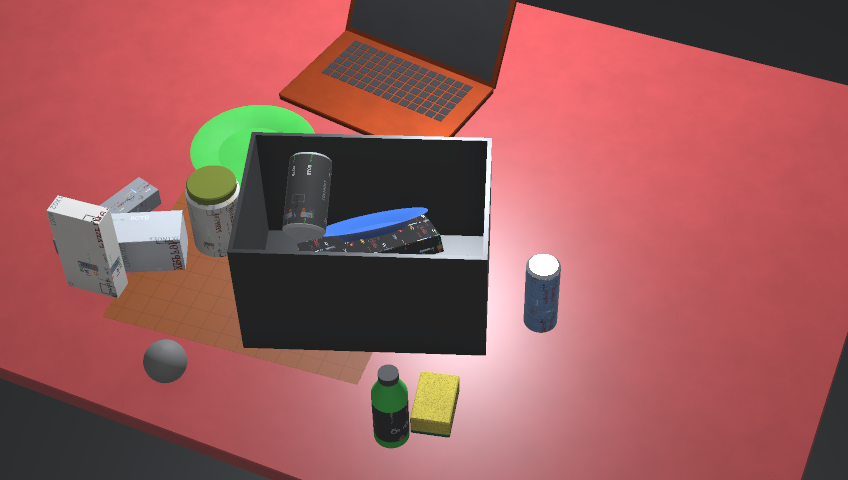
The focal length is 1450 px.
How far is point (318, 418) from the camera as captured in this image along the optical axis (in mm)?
2183

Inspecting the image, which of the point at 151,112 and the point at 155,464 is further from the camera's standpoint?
the point at 155,464

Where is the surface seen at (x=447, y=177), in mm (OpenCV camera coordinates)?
(38, -100, 2337)

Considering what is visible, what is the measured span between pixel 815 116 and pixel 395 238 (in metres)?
0.863

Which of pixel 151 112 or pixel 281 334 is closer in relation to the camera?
pixel 281 334

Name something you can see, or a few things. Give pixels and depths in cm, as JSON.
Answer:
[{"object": "ball", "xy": [165, 361], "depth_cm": 218.9}, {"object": "can", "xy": [307, 195], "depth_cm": 219.3}]

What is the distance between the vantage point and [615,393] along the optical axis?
7.234 feet

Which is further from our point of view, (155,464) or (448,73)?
(155,464)

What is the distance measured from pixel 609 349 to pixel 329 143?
546mm

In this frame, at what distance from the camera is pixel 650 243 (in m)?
2.418

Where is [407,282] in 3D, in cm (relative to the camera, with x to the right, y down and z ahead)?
(-2.4, 6.3, 214.6)

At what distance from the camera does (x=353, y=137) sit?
228.5 cm

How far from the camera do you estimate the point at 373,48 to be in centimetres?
276.2

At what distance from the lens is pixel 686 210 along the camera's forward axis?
97.19 inches

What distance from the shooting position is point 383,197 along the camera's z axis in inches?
93.63

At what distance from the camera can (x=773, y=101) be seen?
2.656 meters

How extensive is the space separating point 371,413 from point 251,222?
1.176ft

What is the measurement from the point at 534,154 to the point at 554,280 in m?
0.425
